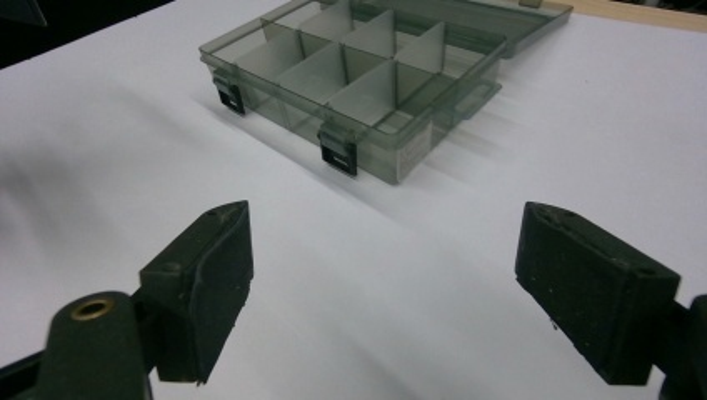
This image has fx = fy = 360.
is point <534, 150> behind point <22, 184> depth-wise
nope
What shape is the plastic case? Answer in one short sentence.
The case is rectangular.
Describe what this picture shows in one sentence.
An open, translucent grey plastic case with dividers sits on a white surface, with two dark gripper fingers in the foreground.
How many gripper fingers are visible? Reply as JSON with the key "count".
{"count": 2}
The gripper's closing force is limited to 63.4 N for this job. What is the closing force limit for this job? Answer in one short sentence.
The closing force limit is 63.4 N.
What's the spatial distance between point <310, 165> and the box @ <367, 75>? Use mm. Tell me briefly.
My estimate is 68 millimeters.
